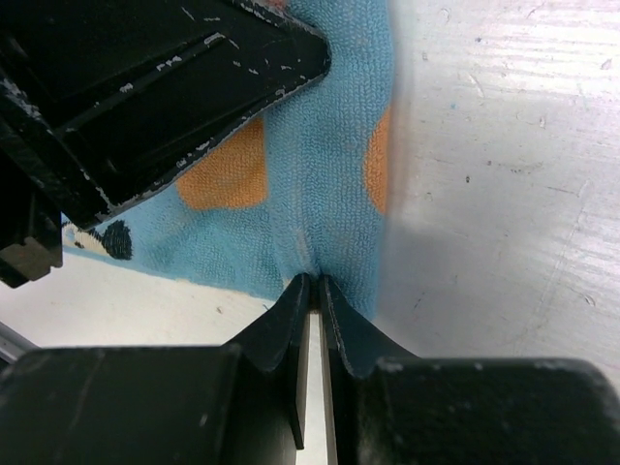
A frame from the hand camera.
Ranking the spot at column 375, row 193 and the spot at column 557, row 394 by distance from the camera, which comes out farther?
Answer: spot at column 375, row 193
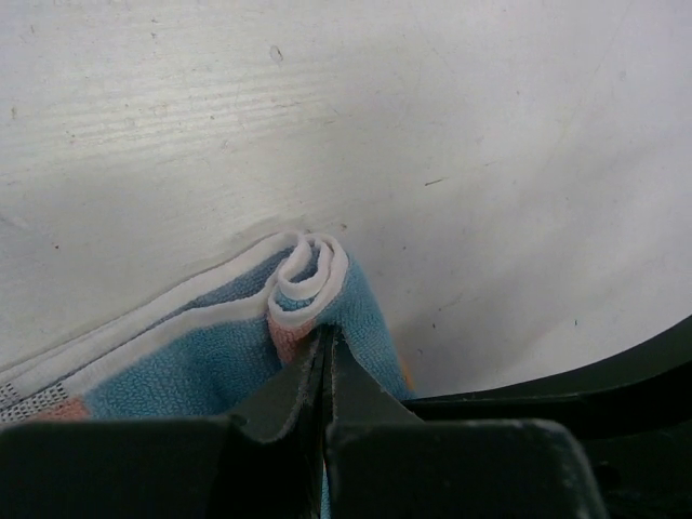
Ranking the spot at column 112, row 161 and the spot at column 635, row 311 by distance from the camera, which comes out farther?
Answer: spot at column 635, row 311
